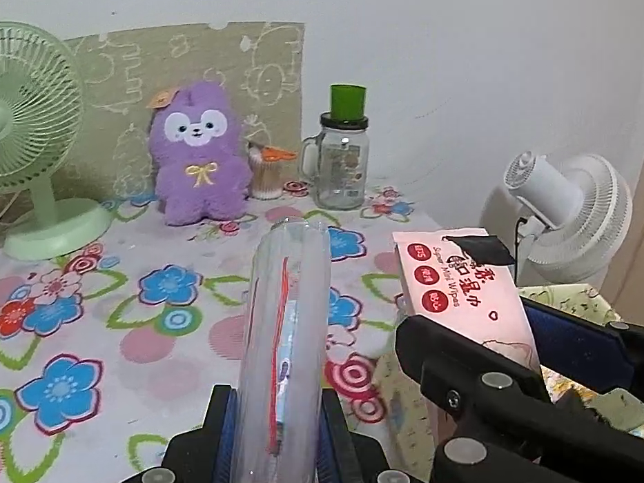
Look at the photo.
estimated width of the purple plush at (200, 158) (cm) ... 13.5
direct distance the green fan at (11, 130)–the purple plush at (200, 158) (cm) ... 26.5
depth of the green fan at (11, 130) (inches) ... 15.3
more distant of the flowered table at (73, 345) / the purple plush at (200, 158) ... purple plush
